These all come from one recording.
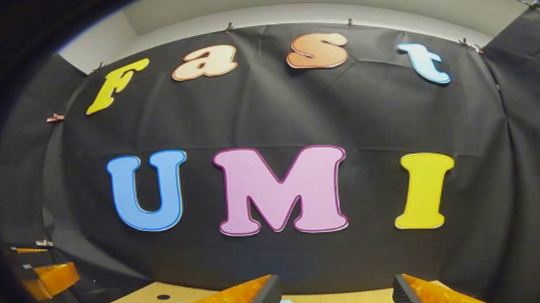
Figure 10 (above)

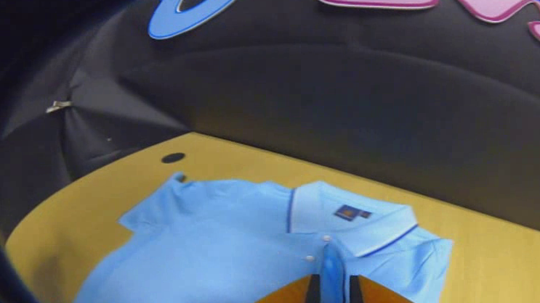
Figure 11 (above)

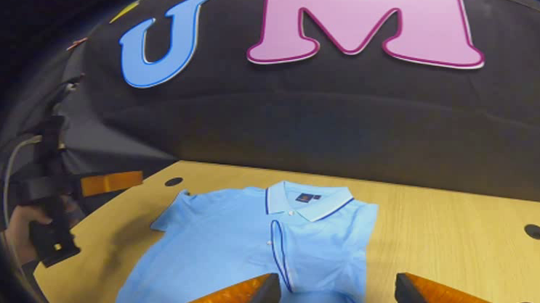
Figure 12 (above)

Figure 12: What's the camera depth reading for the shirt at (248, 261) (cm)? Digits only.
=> 29.1
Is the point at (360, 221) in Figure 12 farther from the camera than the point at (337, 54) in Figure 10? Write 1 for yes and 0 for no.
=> 0
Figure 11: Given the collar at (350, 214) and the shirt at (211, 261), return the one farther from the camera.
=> collar
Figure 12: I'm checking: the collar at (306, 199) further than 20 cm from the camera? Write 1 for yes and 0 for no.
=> 1
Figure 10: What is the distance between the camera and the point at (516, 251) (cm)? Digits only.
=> 30.1
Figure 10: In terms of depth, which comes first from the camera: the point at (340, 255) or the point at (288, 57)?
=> point at (340, 255)
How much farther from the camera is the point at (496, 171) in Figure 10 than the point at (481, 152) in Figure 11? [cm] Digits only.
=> 28.3
